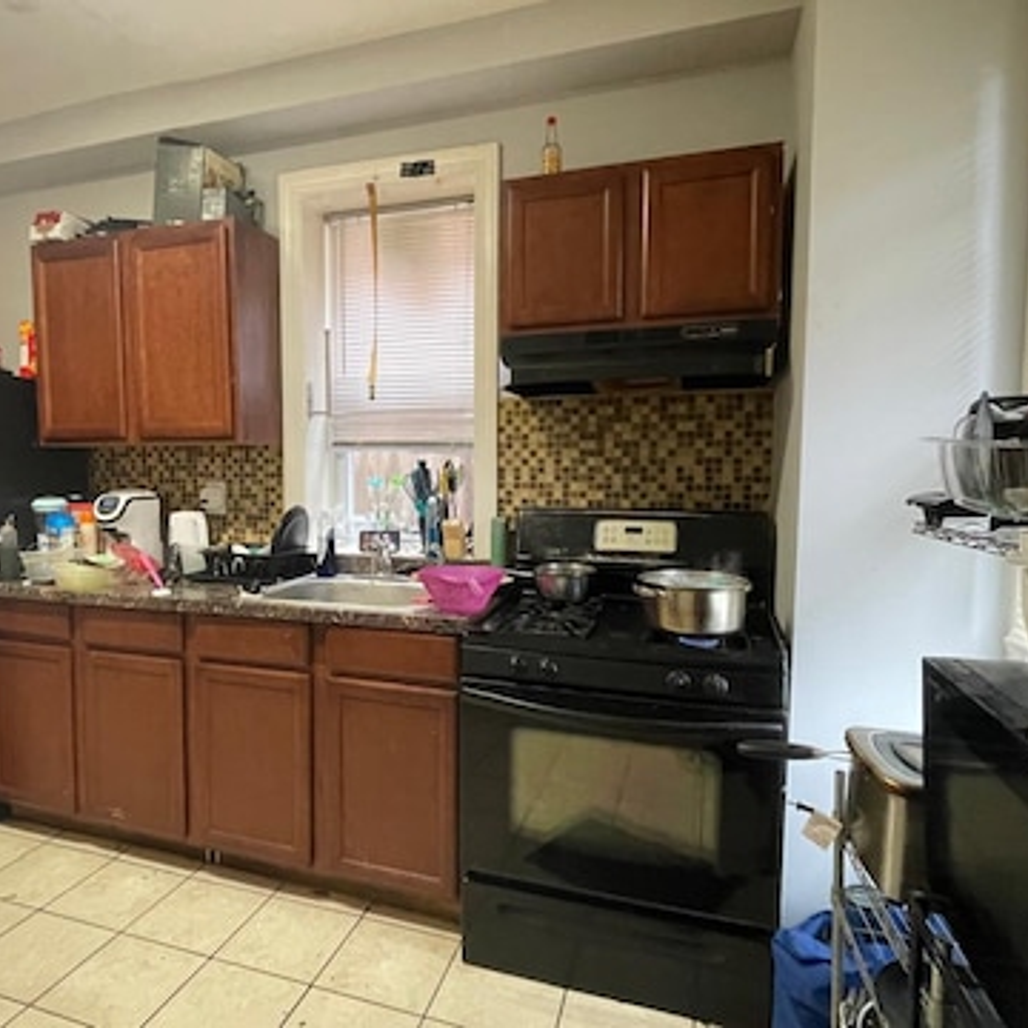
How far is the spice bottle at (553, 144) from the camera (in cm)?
214.8
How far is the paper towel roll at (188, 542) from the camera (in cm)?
271.7
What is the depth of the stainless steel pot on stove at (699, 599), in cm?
173.6
